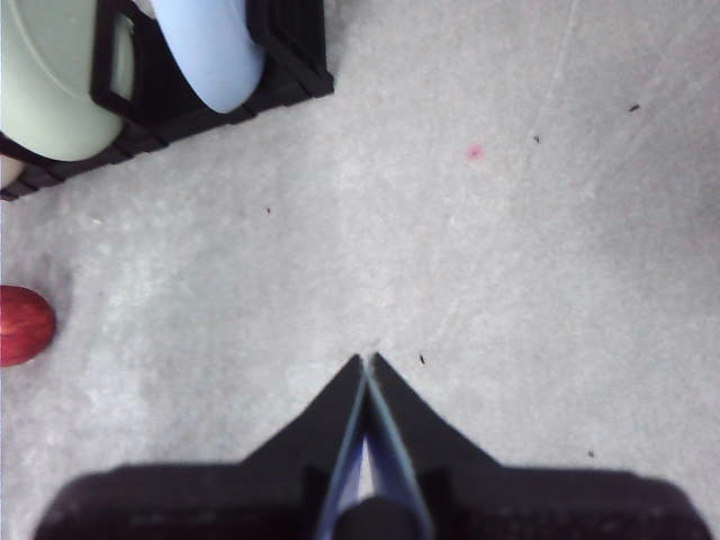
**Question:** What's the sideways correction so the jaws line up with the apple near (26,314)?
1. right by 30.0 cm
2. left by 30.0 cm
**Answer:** 2. left by 30.0 cm

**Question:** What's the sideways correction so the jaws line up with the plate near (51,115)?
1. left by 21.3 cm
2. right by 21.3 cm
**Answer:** 1. left by 21.3 cm

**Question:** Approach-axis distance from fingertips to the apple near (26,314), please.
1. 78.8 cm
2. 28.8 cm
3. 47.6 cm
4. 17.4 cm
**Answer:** 2. 28.8 cm

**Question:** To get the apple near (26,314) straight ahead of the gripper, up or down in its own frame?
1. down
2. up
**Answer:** 1. down

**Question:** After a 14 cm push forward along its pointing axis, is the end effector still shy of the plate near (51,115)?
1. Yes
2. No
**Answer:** 1. Yes

